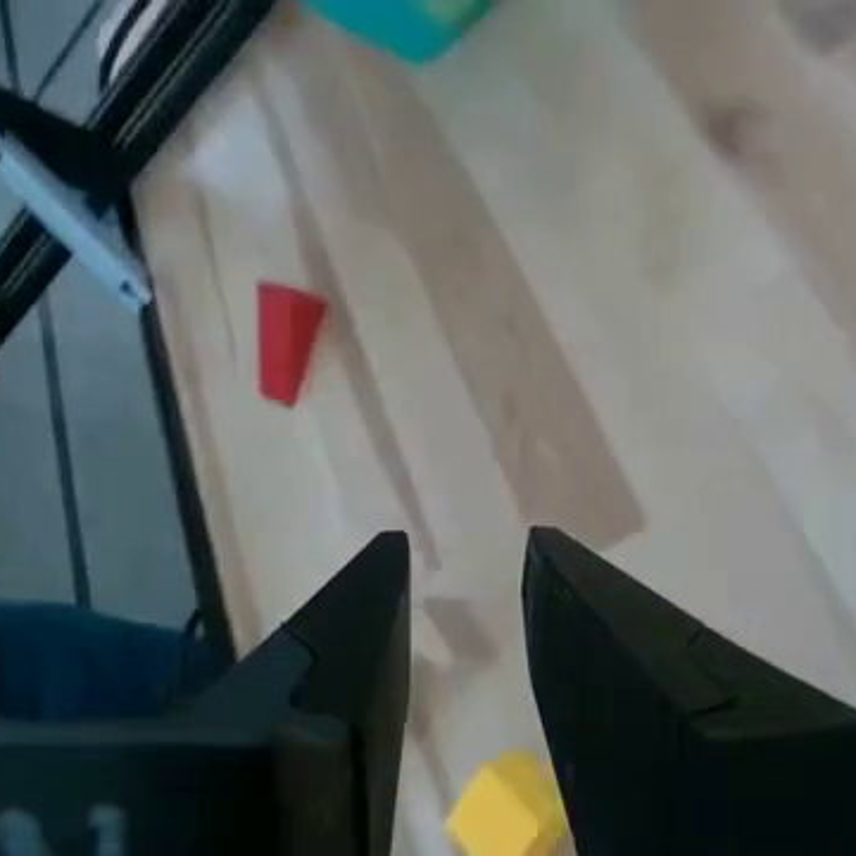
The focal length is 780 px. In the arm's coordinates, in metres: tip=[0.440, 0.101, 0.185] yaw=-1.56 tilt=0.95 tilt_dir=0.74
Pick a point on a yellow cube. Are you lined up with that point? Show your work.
Yellow cube: at (510, 812)
Going straight down, the gripper lands at: (830, 619)
Error right in the picture ≈ -0.102 m
Error up in the picture ≈ -0.063 m
Picture right, in the arm's axes = (cos(yaw), sin(yaw)) = (cos(-1.56), sin(-1.56)) = (0.011, -1.000)
Picture up, in the arm's axes = (-sin(yaw), cos(yaw)) = (1.000, 0.011)
Move = error right × picture right + error up × picture up = -0.102 × (0.011, -1.000) + (-0.063) × (1.000, 0.011) = (-0.064, 0.101) m
Target = tip + move = (0.440, 0.101) + (-0.064, 0.101) = (0.376, 0.202) m
Distance to move = √((-0.064)² + 0.101²) = 0.120 m
Lined up (within 0.02 m)? 0.120 ≥ 0.02, so no
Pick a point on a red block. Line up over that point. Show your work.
Red block: at (293, 310)
Going straight down, the gripper lands at: (830, 619)
Error right in the picture ≈ -0.220 m
Error up in the picture ≈ 0.160 m
Picture right, in the arm's axes = (cos(yaw), sin(yaw)) = (cos(-1.56), sin(-1.56)) = (0.011, -1.000)
Picture up, in the arm's axes = (-sin(yaw), cos(yaw)) = (1.000, 0.011)
Move = error right × picture right + error up × picture up = -0.220 × (0.011, -1.000) + 0.160 × (1.000, 0.011) = (0.158, 0.222) m
Target = tip + move = (0.440, 0.101) + (0.158, 0.222) = (0.598, 0.323) m
Distance to move = √(0.158² + 0.222²) = 0.272 m
Lined up to begin with (within 0.02 m)? 0.272 ≥ 0.02, so no
